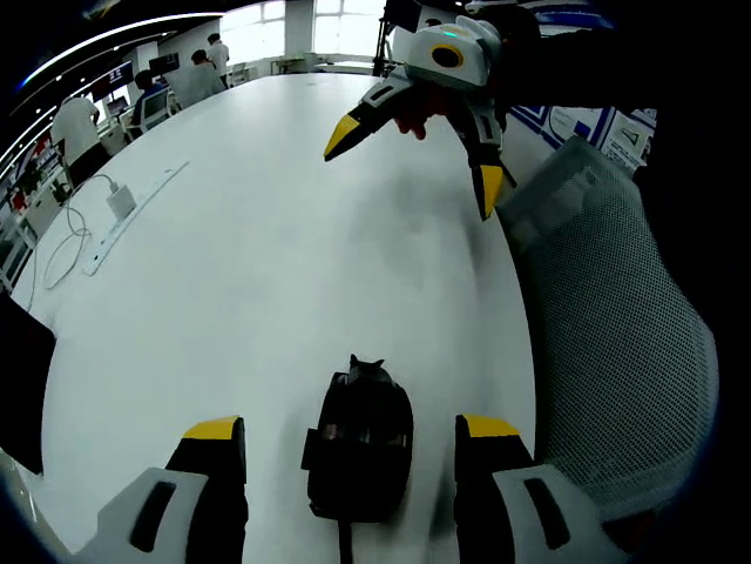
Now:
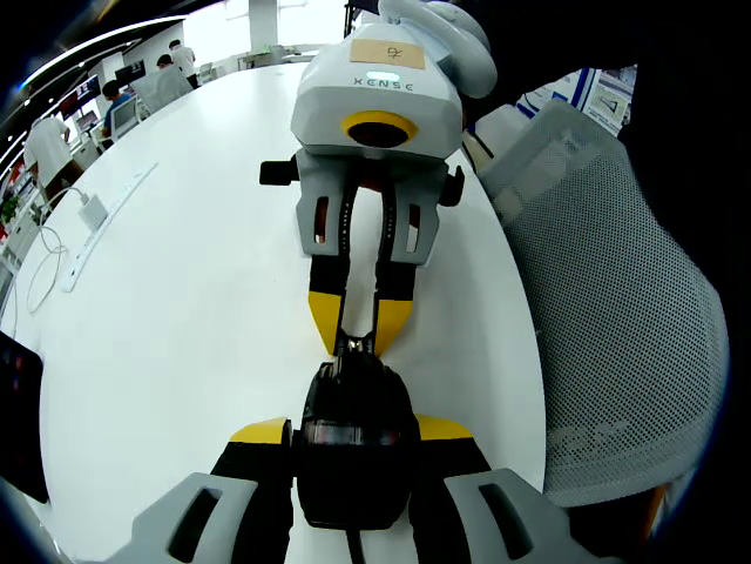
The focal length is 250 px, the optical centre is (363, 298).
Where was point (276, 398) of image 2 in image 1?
[286, 397]
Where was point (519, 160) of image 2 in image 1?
[538, 190]
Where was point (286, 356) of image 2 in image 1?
[301, 359]
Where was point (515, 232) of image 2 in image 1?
[528, 260]
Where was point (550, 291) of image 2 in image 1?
[557, 321]
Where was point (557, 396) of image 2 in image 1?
[554, 422]
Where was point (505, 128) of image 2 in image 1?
[529, 158]
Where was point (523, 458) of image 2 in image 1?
hidden
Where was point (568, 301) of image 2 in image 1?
[572, 331]
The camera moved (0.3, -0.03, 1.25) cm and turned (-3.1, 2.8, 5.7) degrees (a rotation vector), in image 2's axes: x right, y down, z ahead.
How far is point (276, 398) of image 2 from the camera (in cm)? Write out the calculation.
Match in image 1: (286, 397)
Lens distortion: too large to triangulate
Depth ≈ 15.6 cm
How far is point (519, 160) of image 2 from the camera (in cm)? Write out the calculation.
Match in image 1: (538, 190)
Lens distortion: too large to triangulate
Depth ≈ 27.9 cm
